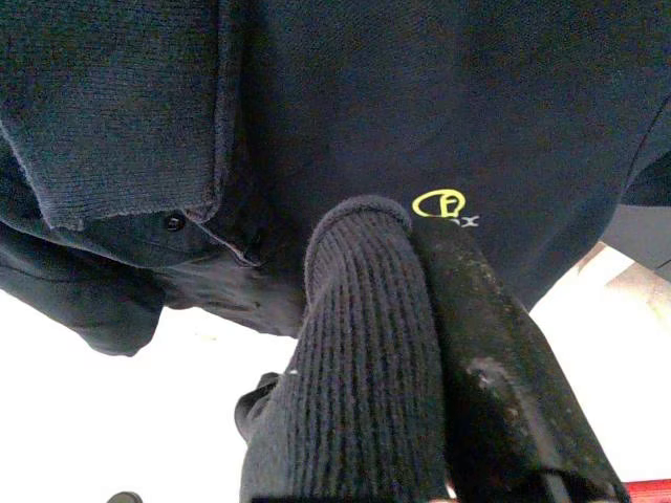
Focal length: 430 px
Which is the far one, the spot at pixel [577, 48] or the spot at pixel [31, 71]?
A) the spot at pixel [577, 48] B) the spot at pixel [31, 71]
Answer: A) the spot at pixel [577, 48]
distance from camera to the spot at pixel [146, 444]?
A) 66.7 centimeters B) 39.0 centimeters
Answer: A) 66.7 centimeters
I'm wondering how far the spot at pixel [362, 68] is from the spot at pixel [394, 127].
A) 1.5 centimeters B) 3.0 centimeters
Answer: B) 3.0 centimeters
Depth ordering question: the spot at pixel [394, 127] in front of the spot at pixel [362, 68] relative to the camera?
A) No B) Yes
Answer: A) No
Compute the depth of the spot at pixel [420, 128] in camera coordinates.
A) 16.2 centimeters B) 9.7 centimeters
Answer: A) 16.2 centimeters
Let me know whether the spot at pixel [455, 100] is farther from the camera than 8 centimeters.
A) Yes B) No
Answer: A) Yes
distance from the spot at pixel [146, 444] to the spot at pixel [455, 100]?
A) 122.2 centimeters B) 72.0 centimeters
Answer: B) 72.0 centimeters
